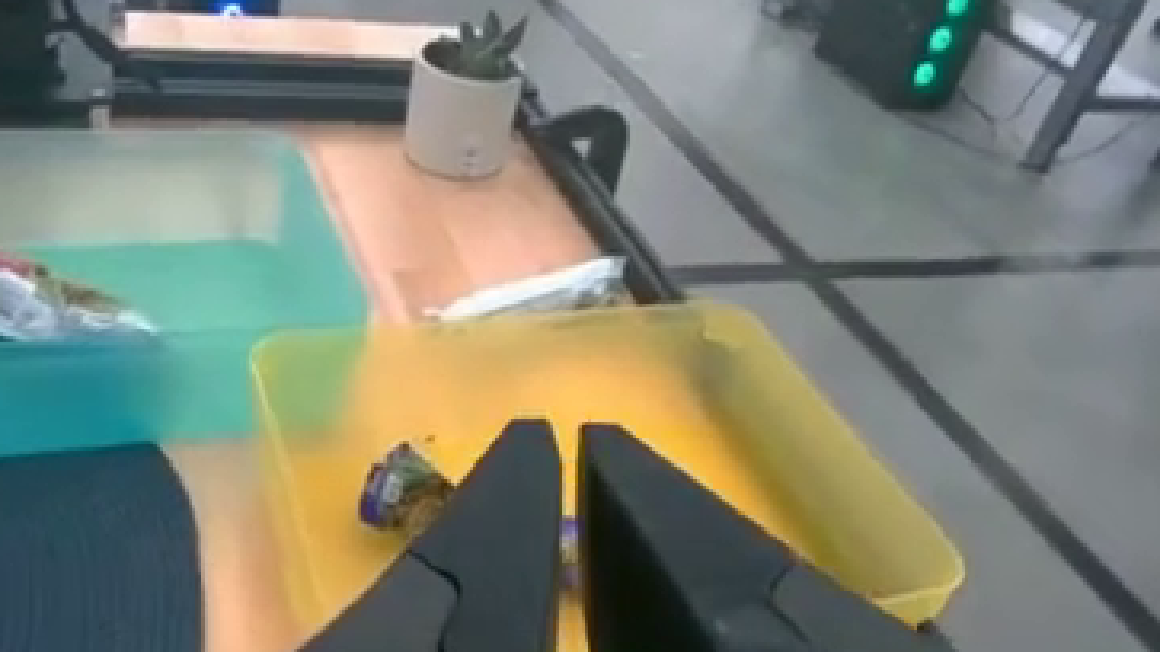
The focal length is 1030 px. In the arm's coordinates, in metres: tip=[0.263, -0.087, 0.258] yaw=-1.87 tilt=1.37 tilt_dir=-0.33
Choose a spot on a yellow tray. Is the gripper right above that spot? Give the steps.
Yellow tray: at (682, 372)
Spot straight below the gripper: below the picture
Gap right in the picture ≈ 0.145 m
Gap up in the picture ≈ 0.360 m
Picture right, in the arm's axes = (cos(yaw), sin(yaw)) = (cos(-1.87), sin(-1.87)) = (-0.295, -0.956)
Picture up, in the arm's axes = (-sin(yaw), cos(yaw)) = (0.956, -0.295)
Move = gap right × picture right + gap up × picture up = 0.145 × (-0.295, -0.956) + 0.360 × (0.956, -0.295) = (0.301, -0.245) m
New position = tip + move = (0.263, -0.087) + (0.301, -0.245) = (0.564, -0.332) m
Length of the move = √(0.301² + (-0.245)²) = 0.388 m
Lined up (within 0.02 m)? 0.388 ≥ 0.02, so no
